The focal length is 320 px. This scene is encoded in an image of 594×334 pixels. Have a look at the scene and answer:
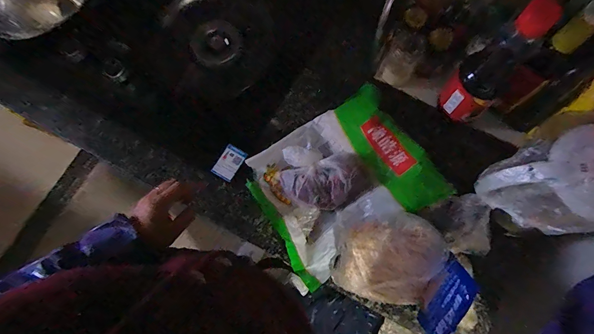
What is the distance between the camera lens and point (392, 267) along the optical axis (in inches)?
20.03

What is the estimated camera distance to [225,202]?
2.085 feet

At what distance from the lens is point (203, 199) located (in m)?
0.63

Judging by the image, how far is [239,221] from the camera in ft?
2.06

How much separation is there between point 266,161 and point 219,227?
0.514 feet

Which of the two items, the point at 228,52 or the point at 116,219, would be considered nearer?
the point at 116,219

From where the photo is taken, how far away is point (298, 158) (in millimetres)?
594

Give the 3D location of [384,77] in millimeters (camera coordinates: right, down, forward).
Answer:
(176, -177, 632)

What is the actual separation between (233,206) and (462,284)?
1.368 feet

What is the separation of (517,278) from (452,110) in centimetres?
31.5

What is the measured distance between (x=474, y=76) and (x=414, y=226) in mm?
260

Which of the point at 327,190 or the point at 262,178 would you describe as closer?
the point at 327,190

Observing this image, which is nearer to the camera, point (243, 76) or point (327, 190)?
point (327, 190)

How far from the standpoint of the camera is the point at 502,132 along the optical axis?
0.56 metres

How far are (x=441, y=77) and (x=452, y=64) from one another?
29 millimetres

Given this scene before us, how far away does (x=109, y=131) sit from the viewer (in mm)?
633

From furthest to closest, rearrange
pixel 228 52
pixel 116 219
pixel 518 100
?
1. pixel 228 52
2. pixel 518 100
3. pixel 116 219

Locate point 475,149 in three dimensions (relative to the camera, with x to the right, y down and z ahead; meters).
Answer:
(0.338, -0.033, 0.588)

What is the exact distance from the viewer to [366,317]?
1.28 metres

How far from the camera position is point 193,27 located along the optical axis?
0.66m

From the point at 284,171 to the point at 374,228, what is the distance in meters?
0.20

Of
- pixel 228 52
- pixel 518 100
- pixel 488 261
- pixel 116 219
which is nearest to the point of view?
pixel 116 219

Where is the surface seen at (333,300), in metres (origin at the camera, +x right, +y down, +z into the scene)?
(0.152, 0.546, 1.292)
